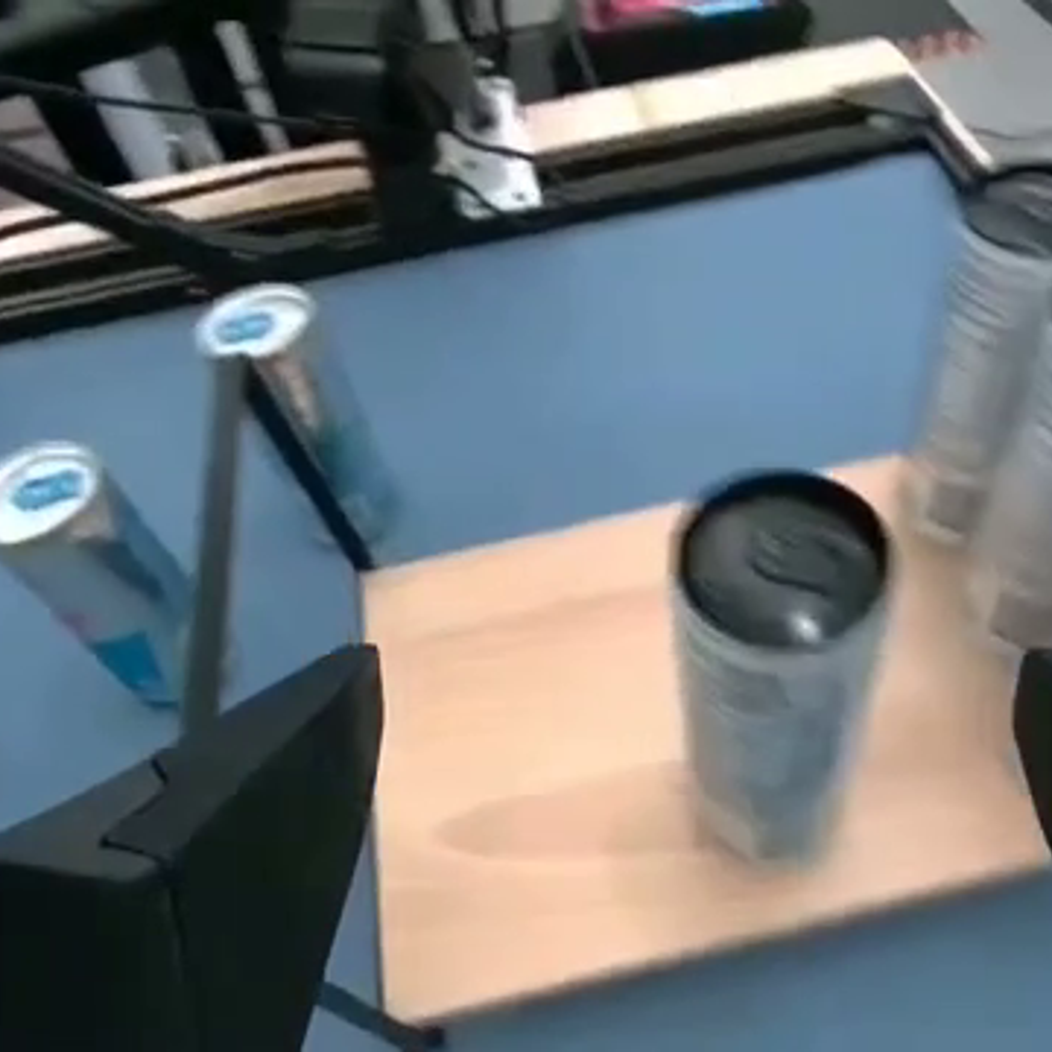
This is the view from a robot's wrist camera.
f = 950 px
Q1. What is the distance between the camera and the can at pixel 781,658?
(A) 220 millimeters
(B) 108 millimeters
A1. A

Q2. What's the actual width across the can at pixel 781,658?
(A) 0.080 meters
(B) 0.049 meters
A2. B

